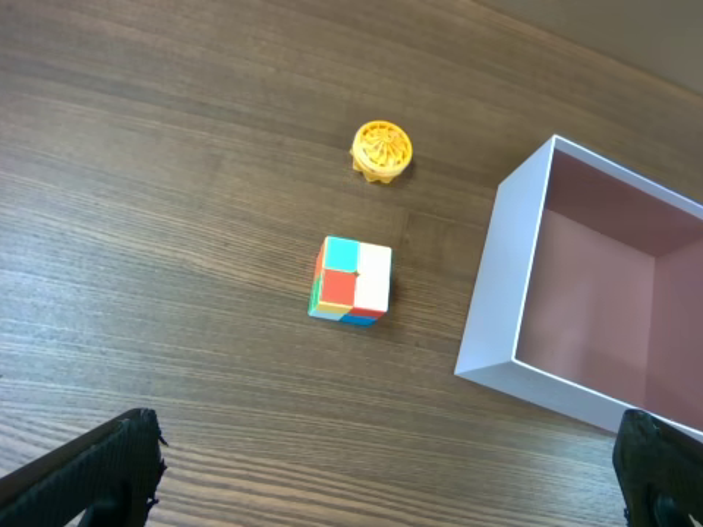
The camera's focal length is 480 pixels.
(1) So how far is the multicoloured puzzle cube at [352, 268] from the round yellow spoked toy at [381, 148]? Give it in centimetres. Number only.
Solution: 12.5
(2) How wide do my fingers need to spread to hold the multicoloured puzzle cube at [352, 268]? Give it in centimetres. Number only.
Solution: 5.3
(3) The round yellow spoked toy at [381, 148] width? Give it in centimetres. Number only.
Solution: 5.0
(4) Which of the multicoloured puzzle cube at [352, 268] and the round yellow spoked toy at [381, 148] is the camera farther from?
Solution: round yellow spoked toy
